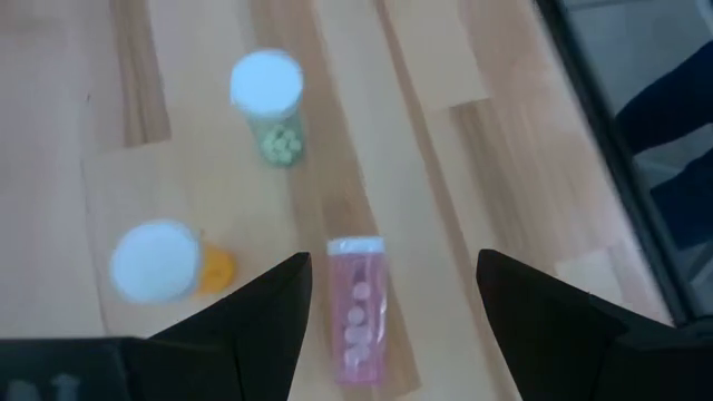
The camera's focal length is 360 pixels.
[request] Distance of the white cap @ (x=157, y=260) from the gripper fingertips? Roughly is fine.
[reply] approx. 7 centimeters
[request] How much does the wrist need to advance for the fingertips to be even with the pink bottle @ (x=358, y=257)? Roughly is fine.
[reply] approx. 5 centimeters
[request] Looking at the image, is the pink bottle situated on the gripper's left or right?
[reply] left
